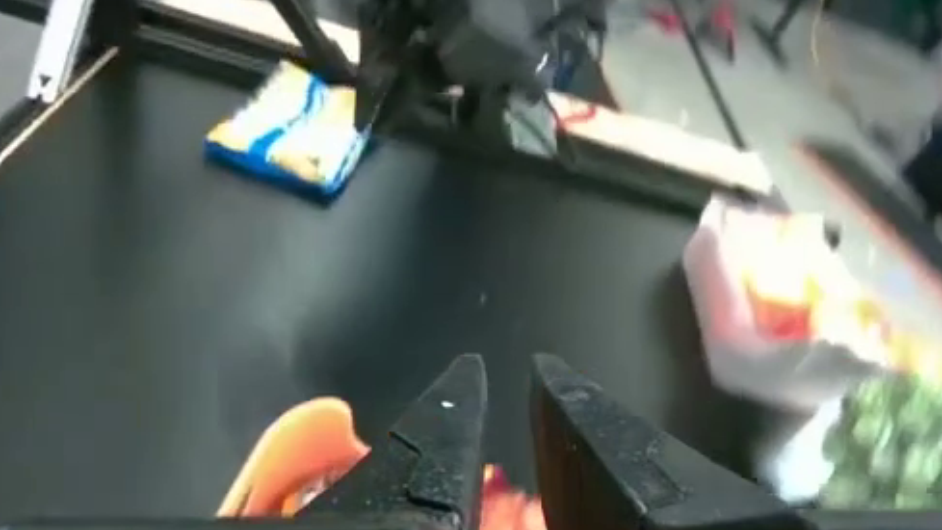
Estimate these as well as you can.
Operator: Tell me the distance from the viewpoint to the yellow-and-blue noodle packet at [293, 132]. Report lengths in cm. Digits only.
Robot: 52.2
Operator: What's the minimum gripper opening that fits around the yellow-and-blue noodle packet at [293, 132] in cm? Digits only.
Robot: 10.6
